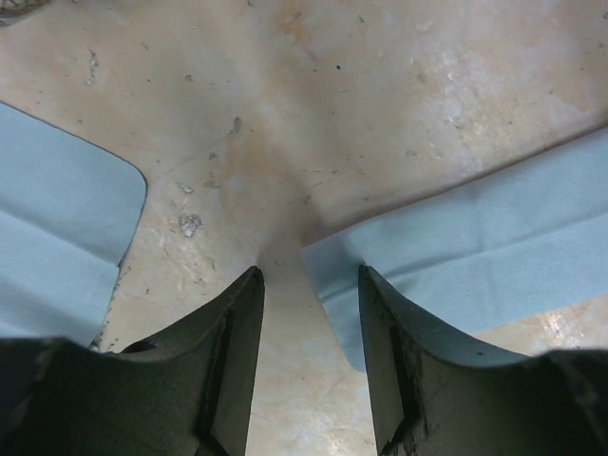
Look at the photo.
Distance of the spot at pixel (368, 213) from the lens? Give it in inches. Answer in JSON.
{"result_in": 5.7}

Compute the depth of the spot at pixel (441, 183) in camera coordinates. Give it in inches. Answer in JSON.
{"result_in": 5.5}

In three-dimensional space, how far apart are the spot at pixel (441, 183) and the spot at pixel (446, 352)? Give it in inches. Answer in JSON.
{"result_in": 3.4}

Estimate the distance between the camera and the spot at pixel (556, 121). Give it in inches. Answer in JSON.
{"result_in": 5.2}

